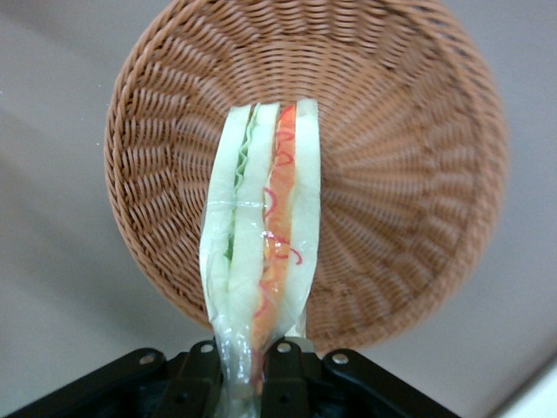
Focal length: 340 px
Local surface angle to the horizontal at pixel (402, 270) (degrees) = 59 deg
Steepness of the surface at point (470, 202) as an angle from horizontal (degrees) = 65 deg
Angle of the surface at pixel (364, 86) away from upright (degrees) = 88 deg
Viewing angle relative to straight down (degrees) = 18 deg
